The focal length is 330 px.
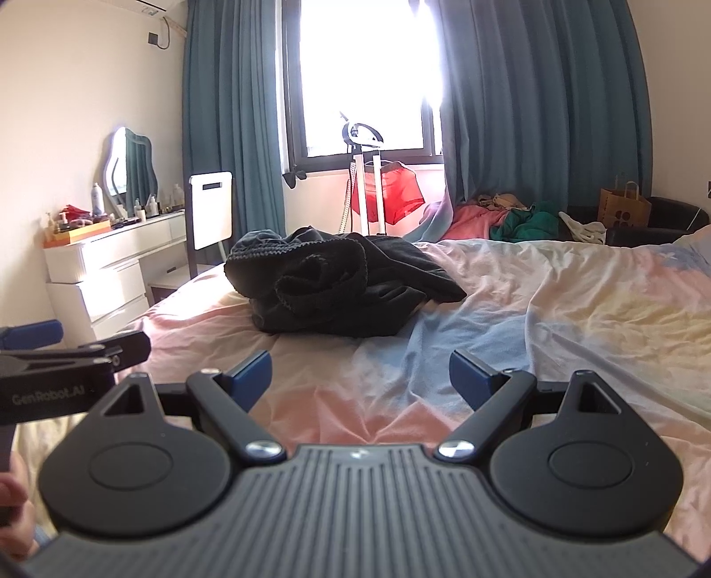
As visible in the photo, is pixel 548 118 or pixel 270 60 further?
pixel 270 60

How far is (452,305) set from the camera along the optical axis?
0.58m

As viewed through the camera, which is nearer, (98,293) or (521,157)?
(98,293)

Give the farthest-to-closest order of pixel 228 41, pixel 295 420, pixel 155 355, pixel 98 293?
pixel 228 41 → pixel 98 293 → pixel 155 355 → pixel 295 420

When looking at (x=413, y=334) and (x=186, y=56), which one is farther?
(x=186, y=56)

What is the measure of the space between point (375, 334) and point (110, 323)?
1272 mm

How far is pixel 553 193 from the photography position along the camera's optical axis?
1.66 m

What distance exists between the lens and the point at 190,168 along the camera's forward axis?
2050mm

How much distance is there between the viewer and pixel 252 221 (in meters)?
2.04

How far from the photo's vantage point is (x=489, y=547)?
3.4 centimetres

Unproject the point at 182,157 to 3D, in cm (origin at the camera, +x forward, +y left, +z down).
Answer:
(201.4, 128.5, -85.2)

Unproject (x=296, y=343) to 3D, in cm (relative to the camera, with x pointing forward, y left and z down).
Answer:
(48.3, 9.8, 10.0)

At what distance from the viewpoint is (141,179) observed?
1.63m

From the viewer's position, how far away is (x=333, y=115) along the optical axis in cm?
200.2

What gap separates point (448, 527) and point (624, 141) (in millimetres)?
2335

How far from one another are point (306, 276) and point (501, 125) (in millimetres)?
1684

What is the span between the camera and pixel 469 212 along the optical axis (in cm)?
157.7

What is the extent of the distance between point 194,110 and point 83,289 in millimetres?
1547

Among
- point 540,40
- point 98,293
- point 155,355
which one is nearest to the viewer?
point 155,355

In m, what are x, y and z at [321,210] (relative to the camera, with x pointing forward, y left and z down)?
(2.037, 0.256, -0.414)

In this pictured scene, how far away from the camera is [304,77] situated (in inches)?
76.51

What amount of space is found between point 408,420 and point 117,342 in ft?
0.89

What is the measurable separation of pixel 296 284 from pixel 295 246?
6.9cm
